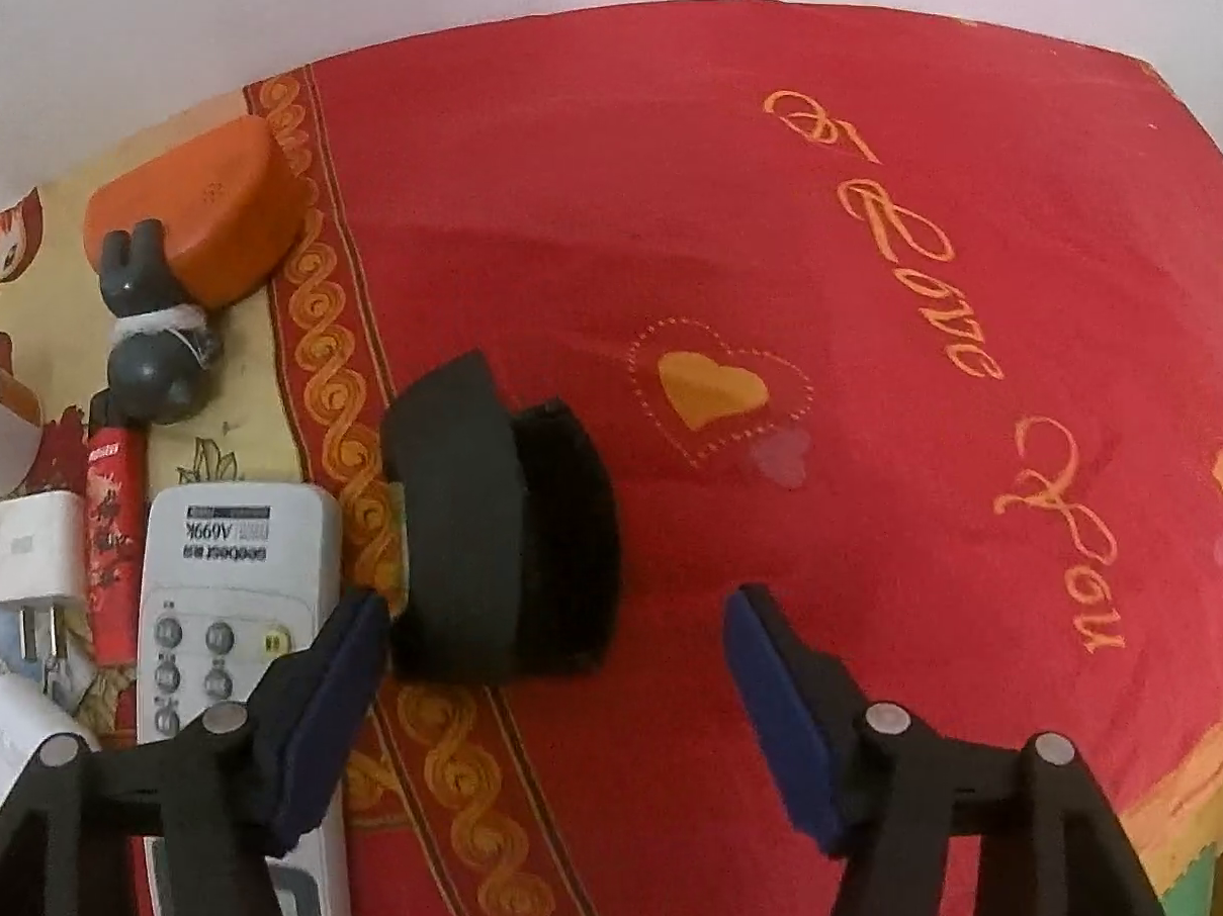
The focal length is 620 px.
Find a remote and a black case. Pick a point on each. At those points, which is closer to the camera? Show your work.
Remote: pixel (238, 593), depth ≈ 13.5 cm
Black case: pixel (501, 533), depth ≈ 10.7 cm
Depths: 10.7 < 13.5
Answer: black case
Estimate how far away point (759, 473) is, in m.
0.156
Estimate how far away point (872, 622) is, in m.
0.139
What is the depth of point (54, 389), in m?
0.180
